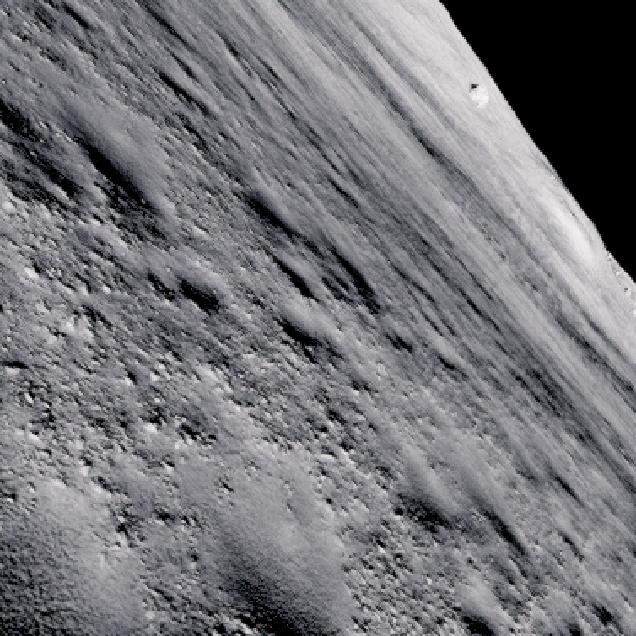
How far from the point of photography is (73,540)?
248cm

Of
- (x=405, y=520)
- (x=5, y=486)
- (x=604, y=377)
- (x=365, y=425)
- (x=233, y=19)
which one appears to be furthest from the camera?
(x=604, y=377)

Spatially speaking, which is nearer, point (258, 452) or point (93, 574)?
point (93, 574)

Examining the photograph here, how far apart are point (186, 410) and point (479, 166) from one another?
60.7 m

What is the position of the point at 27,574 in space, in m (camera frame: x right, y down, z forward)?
(-1.26, 1.11, 2.23)

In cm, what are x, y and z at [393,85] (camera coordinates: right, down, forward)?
(575, -1771, 4297)

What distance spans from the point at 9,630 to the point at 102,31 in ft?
22.3

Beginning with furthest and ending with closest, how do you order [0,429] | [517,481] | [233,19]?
[233,19] > [517,481] > [0,429]

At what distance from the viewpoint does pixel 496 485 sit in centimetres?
727

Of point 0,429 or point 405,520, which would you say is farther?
point 405,520

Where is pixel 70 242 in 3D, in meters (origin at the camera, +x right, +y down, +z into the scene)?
(-1.77, -0.53, 3.84)

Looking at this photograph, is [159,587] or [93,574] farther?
[159,587]

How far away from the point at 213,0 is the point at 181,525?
12987 millimetres

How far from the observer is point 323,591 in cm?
353

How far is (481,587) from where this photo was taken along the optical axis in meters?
5.19

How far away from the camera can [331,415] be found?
5088 millimetres

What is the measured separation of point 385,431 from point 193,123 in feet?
15.0

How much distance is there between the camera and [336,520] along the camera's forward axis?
13.5 feet

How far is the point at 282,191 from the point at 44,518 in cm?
637

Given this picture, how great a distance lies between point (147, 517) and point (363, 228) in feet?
26.7

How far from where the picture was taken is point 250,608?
3006 millimetres

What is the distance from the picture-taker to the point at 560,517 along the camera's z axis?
27.9 ft

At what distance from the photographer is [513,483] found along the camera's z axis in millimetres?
7819
